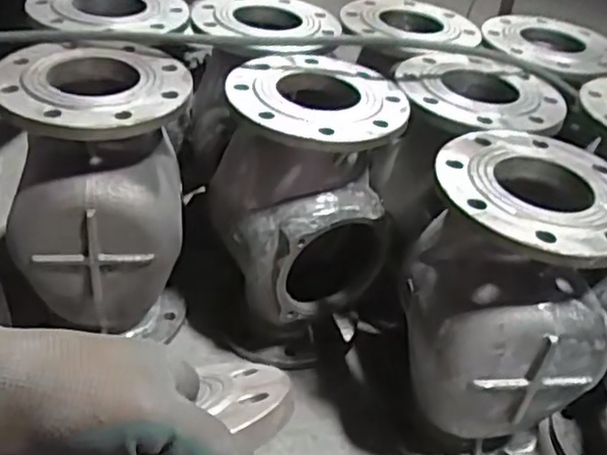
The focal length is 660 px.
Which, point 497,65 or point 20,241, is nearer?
point 20,241

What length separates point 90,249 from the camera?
739 millimetres

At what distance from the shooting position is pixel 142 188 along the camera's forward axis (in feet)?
2.36

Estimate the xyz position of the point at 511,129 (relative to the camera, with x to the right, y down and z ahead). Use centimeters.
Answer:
(24.1, -11.3, 76.5)

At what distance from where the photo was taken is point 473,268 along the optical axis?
697mm

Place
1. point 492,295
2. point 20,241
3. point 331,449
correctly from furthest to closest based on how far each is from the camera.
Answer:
point 331,449, point 20,241, point 492,295

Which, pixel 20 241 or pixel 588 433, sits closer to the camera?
pixel 20 241

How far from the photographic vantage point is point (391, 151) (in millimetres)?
938

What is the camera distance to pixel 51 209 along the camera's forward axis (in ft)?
2.34

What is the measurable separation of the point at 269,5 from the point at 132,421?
32.64 inches

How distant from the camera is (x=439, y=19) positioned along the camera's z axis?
3.237 feet

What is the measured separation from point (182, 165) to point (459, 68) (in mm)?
543

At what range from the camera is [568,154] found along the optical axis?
28.18 inches

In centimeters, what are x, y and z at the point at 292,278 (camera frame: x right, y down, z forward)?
(-1.5, 6.7, 86.6)

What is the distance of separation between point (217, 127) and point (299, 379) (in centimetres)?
37.0

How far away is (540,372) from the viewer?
67.0 cm

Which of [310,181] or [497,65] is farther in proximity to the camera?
[497,65]

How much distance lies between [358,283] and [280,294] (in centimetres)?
12.3

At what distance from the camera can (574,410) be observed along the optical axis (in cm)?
88.4

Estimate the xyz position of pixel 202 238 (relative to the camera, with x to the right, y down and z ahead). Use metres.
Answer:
(-0.199, 0.022, 1.298)

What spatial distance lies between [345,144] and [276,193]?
118mm

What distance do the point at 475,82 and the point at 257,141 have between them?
0.32 m

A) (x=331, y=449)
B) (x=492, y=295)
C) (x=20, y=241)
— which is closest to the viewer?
(x=492, y=295)
